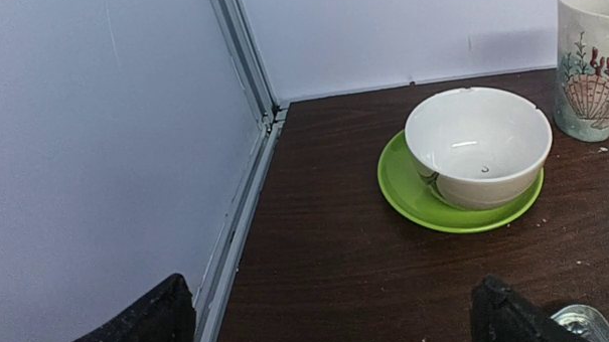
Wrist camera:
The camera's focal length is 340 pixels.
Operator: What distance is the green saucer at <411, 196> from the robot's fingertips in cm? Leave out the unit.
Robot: 20.0
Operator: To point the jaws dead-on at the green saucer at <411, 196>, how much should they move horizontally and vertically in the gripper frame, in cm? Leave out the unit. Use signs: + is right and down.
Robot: (6.8, 8.6)
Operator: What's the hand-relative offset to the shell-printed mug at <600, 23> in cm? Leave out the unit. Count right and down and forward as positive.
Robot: (22.4, -7.6, 16.6)
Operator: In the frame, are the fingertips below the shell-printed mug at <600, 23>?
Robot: yes
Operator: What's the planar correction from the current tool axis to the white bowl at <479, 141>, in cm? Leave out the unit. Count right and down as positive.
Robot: (13.5, 4.7)
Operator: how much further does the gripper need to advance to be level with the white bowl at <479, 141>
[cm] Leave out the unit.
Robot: 19.6
